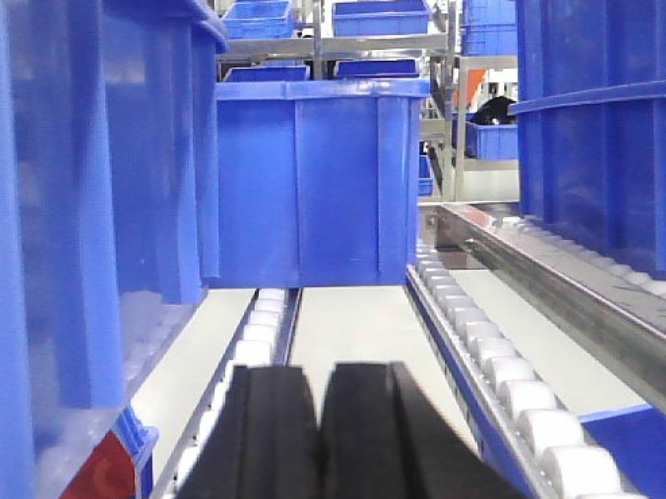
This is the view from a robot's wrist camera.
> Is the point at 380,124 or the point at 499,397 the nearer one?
The point at 499,397.
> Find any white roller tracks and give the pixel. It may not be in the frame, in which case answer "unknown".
512,399
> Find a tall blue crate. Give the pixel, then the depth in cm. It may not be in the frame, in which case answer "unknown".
632,101, 59.1 cm
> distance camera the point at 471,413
41.8 cm.
